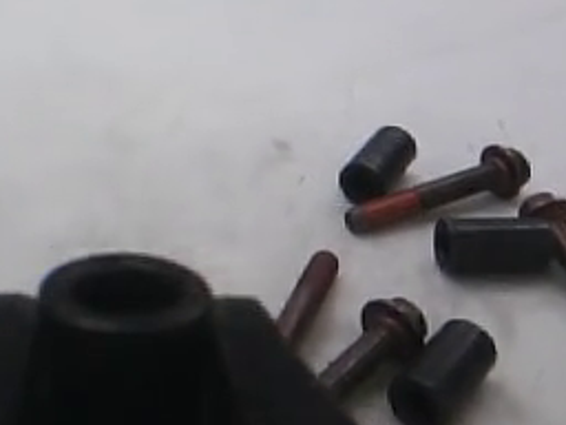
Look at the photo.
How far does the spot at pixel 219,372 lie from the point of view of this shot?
The camera is separated from the spot at pixel 219,372 by 4.1 in.
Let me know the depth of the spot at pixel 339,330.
The range from the camera to the spot at pixel 339,330 is 13.9 in.
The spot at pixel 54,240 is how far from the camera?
In camera coordinates, the spot at pixel 54,240 has a depth of 14.7 in.
